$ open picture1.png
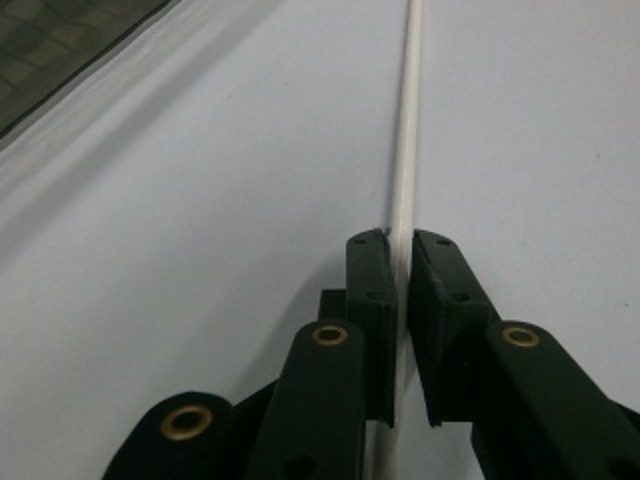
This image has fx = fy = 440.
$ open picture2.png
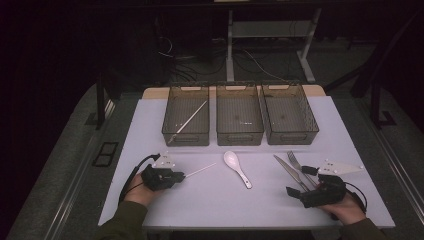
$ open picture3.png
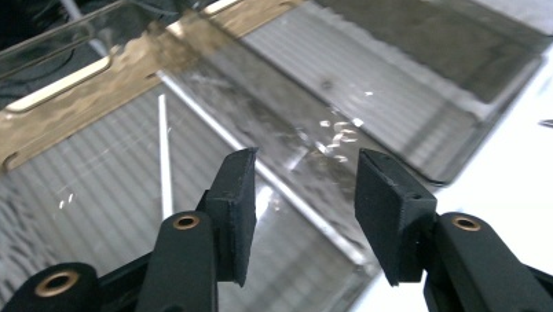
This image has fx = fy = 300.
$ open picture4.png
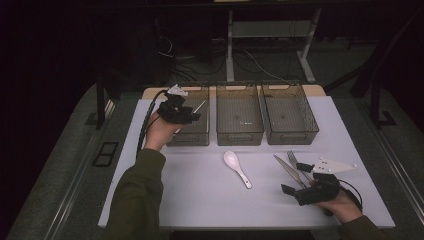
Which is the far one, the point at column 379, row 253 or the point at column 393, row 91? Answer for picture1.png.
The point at column 393, row 91.
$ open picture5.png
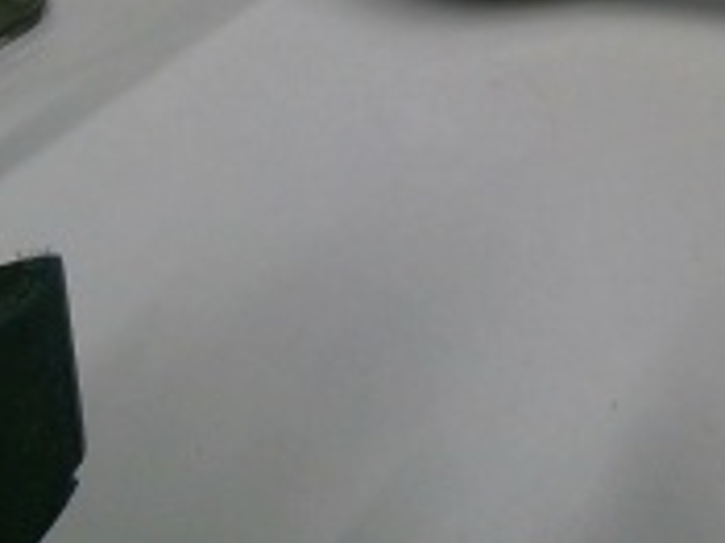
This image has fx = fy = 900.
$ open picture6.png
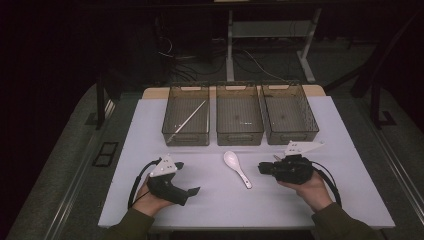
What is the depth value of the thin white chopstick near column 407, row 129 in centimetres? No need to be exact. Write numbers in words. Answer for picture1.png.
Thirteen centimetres.
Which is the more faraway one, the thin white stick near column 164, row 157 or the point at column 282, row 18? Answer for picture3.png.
The point at column 282, row 18.
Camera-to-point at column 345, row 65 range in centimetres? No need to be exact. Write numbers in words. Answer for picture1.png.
Fifteen centimetres.
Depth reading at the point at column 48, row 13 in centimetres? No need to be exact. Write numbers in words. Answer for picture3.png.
One hundred thirty-two centimetres.
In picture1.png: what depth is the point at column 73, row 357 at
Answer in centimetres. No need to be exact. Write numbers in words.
Eleven centimetres.
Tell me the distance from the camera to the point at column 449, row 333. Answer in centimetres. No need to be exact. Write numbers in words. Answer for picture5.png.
Sixteen centimetres.
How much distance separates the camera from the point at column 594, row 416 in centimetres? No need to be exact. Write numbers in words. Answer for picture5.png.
Fifteen centimetres.
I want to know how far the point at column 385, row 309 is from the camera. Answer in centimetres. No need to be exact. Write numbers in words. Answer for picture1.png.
Eight centimetres.
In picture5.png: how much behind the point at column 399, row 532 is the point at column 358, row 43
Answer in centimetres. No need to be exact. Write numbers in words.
Seven centimetres.
